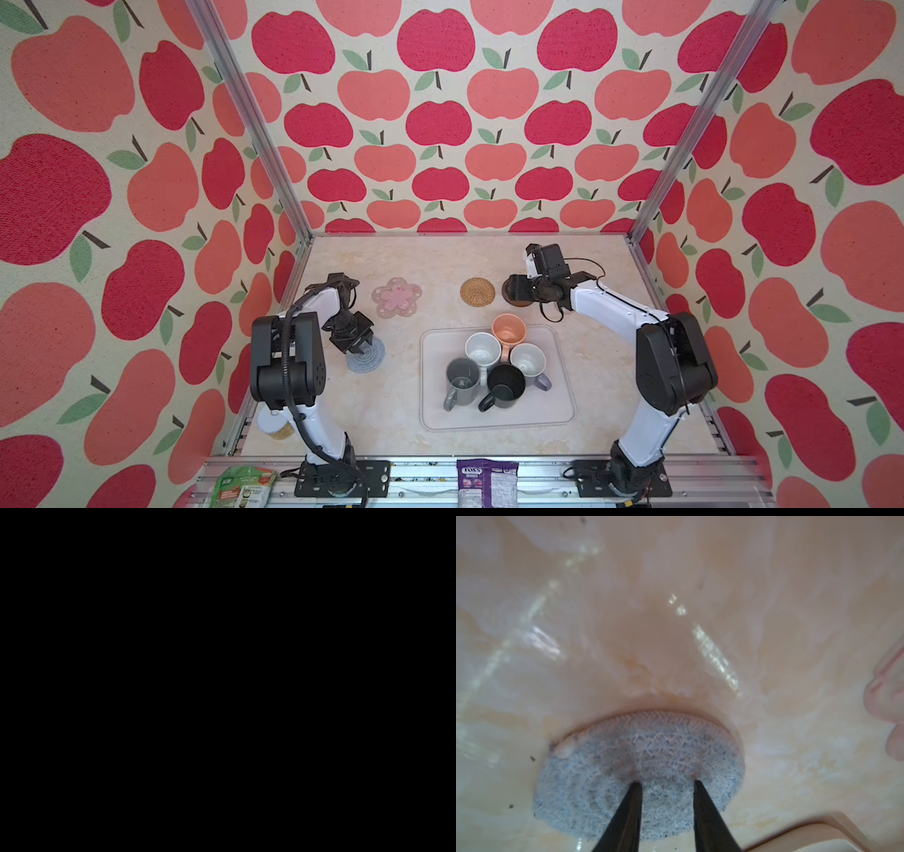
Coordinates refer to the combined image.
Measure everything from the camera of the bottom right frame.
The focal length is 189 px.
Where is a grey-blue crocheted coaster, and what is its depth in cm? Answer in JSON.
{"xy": [649, 744], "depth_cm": 8.1}
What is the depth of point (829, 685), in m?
0.083
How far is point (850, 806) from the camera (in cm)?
16.7
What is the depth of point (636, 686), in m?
0.070
